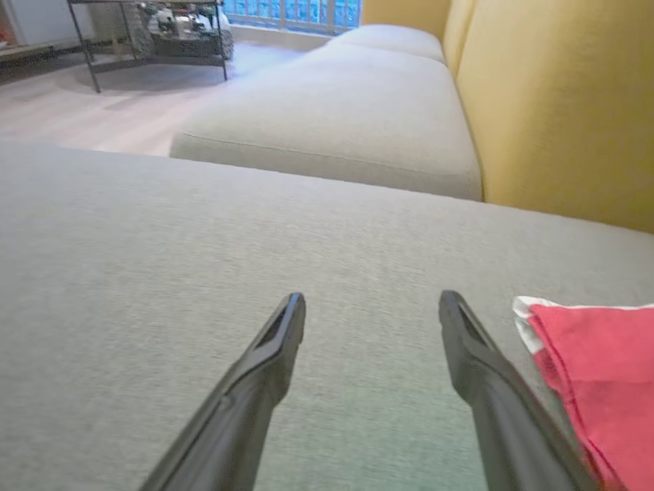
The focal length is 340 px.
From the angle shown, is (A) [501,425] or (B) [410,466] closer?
(A) [501,425]

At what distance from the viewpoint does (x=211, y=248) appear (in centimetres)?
27.4

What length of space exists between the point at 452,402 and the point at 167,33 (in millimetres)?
3256

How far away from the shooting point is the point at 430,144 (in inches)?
23.36

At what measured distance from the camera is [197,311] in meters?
0.223

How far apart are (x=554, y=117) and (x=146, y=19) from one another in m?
3.101

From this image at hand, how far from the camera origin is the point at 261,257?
0.877 feet

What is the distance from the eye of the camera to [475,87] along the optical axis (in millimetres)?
865

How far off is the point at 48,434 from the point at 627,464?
0.270 m

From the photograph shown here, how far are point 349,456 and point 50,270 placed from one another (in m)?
0.242

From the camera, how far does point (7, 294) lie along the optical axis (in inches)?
9.26

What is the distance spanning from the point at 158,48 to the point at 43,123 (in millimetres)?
1329

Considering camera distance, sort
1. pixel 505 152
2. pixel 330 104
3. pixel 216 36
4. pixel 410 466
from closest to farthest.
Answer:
1. pixel 410 466
2. pixel 505 152
3. pixel 330 104
4. pixel 216 36

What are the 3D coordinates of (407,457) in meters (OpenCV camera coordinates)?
(0.039, 0.104, 0.153)

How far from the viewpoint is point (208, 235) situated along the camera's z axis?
0.289 m

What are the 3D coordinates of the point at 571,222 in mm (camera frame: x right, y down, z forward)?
(286, -28, 365)

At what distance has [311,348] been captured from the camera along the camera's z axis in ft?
0.659

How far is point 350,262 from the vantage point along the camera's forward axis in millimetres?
264

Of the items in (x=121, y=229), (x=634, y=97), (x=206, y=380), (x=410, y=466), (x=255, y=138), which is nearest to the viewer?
(x=410, y=466)

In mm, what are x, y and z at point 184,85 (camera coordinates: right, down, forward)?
(-837, -942, 2161)

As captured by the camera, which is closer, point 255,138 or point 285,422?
point 285,422

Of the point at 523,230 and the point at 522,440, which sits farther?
the point at 523,230

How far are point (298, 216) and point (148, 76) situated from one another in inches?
97.38
